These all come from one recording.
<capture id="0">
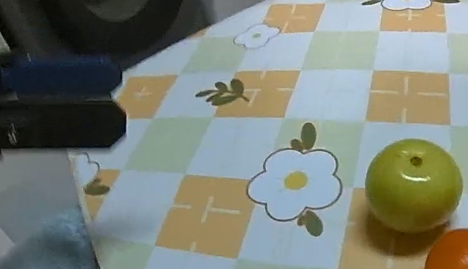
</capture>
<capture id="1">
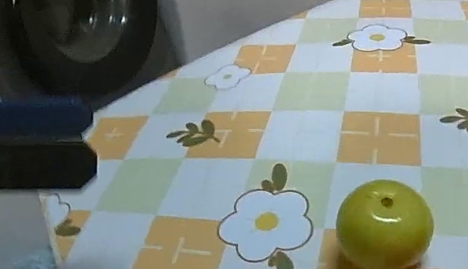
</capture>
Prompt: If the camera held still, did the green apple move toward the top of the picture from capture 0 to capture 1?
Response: no

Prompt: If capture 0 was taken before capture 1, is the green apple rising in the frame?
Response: no

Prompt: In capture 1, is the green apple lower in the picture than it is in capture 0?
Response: yes

